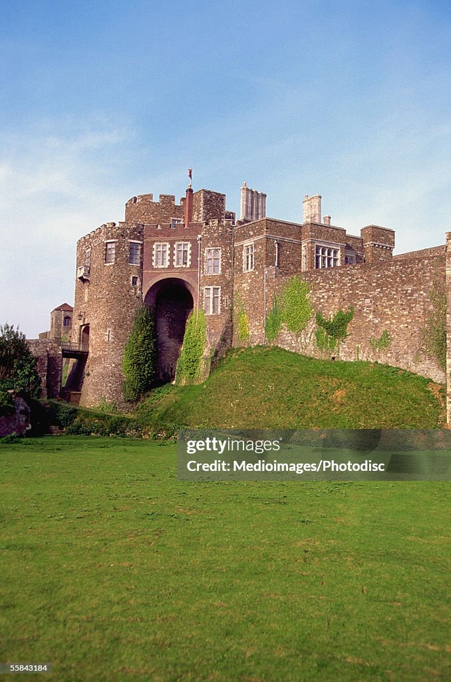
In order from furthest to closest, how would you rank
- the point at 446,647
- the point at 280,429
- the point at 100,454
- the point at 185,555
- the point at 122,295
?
the point at 122,295
the point at 280,429
the point at 100,454
the point at 185,555
the point at 446,647

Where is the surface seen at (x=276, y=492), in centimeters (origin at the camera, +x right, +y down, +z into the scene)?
(138, 409, 1556)

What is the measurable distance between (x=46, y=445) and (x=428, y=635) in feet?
77.7

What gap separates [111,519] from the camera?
11.9 m

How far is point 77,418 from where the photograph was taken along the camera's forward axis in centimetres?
3600

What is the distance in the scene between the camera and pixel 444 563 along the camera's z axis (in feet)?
30.2

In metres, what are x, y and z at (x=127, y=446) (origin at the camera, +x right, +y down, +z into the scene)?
(-4.73, 5.08, 27.72)

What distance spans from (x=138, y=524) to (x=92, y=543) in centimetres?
162

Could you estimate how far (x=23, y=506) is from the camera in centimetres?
1288

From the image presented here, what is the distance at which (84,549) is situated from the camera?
31.5 feet

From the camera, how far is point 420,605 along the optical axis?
24.5 feet

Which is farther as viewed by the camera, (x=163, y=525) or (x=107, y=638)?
(x=163, y=525)

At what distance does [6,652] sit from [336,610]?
3.88 m

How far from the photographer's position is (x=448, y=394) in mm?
25719

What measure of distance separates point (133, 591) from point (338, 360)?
91.1 ft

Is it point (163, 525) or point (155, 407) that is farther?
point (155, 407)

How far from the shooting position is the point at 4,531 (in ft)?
34.7

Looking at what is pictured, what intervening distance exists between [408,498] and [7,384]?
24.9 meters

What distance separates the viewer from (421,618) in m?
7.05

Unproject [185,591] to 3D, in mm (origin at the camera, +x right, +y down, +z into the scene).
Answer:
(-546, 3387, 7801)

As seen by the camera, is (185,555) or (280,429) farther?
(280,429)

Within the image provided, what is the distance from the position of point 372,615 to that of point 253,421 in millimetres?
23088

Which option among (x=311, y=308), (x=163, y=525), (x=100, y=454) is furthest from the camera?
(x=311, y=308)
